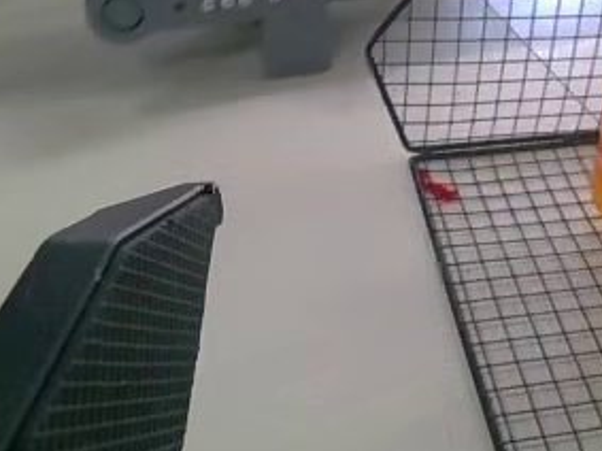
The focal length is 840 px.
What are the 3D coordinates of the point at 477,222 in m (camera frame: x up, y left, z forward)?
(0.002, -0.087, 0.410)

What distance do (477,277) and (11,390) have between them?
1.086ft

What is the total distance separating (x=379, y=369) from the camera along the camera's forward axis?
0.345 meters

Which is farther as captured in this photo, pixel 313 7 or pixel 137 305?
pixel 313 7

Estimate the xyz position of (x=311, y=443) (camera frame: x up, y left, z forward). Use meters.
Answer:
(-0.080, -0.005, 0.320)

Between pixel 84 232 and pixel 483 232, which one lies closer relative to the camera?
pixel 84 232

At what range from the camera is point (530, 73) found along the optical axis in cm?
51.9

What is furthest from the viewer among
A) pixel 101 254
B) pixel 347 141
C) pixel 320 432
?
pixel 347 141

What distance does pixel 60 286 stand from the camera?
0.242ft

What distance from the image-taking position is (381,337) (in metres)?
0.357

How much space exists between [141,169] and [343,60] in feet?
0.511

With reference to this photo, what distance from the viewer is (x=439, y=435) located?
1.043 ft

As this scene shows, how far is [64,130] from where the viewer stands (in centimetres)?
49.8

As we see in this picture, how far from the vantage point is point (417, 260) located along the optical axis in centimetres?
39.2

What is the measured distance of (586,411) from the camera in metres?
0.321

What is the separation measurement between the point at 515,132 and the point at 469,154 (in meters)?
0.034

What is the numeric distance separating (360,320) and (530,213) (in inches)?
4.38

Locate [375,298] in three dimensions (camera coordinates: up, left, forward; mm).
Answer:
(-32, -34, 375)

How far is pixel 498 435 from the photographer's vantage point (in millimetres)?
313

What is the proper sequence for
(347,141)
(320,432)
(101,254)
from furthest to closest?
(347,141), (320,432), (101,254)

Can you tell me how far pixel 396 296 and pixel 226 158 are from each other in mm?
140

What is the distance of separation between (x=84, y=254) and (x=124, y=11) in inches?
17.16

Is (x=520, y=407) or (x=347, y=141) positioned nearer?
(x=520, y=407)
